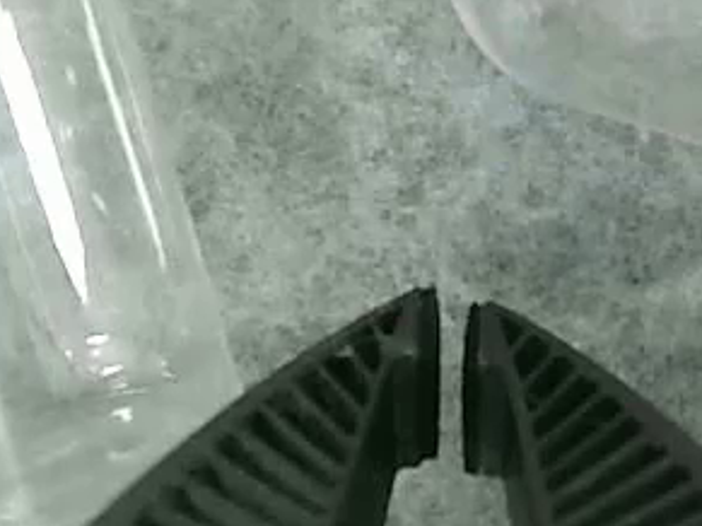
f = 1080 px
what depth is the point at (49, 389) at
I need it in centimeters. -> about 15.1 cm
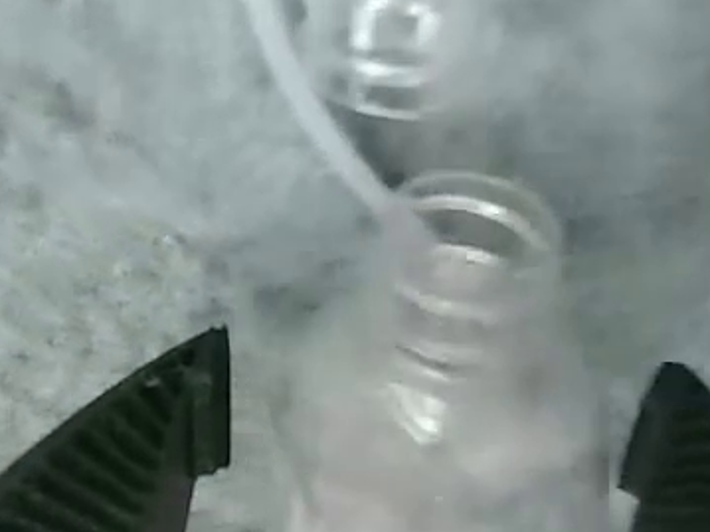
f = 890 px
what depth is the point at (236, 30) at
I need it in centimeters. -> about 10.7 cm
